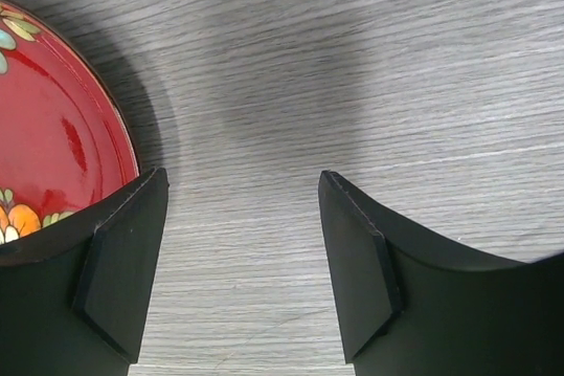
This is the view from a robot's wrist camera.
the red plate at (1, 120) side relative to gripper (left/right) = Left
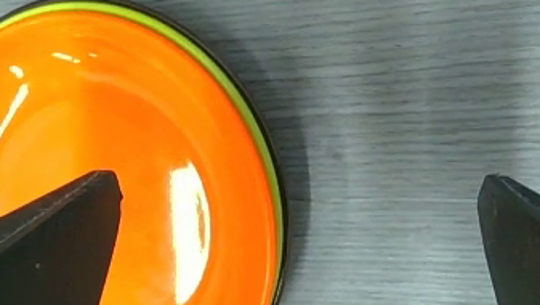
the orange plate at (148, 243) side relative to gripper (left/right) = Left
